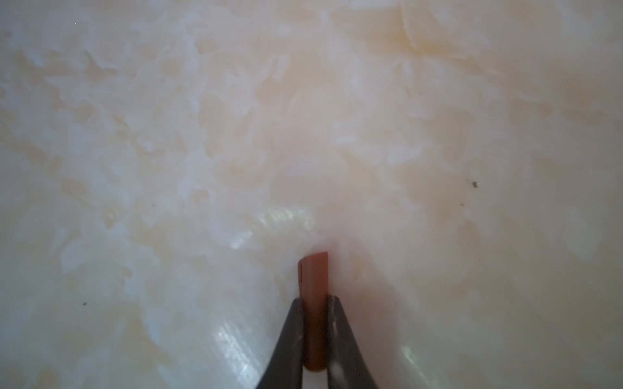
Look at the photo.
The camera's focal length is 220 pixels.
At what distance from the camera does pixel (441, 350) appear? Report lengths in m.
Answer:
~0.094 metres
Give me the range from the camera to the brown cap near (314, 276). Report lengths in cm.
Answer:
~9.2 centimetres
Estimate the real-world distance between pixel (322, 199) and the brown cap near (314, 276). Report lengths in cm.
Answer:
~3.3 centimetres
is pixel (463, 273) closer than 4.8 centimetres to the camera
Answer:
no
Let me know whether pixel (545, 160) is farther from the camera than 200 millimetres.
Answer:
no
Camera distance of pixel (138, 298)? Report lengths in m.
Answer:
~0.107 metres
